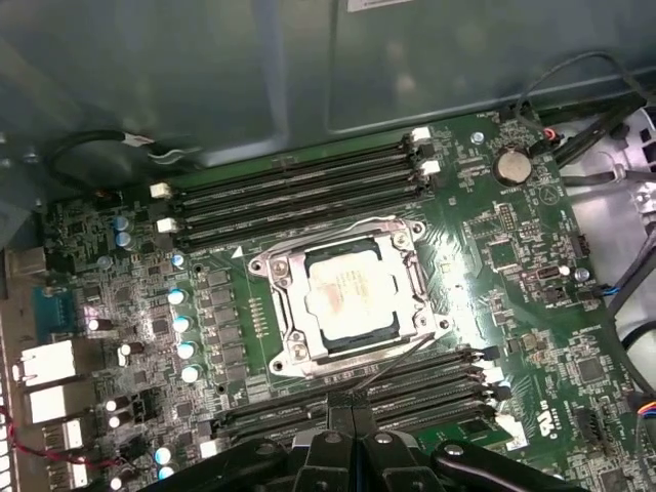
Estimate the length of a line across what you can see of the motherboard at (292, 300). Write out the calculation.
True size: about 31.3 cm
Endpoints: (32, 300), (602, 301)
Size in the image = sqrt((602 - 32)^2 + (301 - 300)^2) = 570 px
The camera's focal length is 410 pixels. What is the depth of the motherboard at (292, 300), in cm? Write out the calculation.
Depth = focal length * true size / size in the image = 410 * 31.3 / 570 = 22.5 cm
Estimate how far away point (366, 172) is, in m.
0.236
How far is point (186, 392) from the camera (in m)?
0.215
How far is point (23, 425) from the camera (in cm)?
18.2
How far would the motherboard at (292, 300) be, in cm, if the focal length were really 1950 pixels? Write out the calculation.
Depth = focal length * true size / size in the image = 1950 * 31.3 / 570 = 107.1 cm
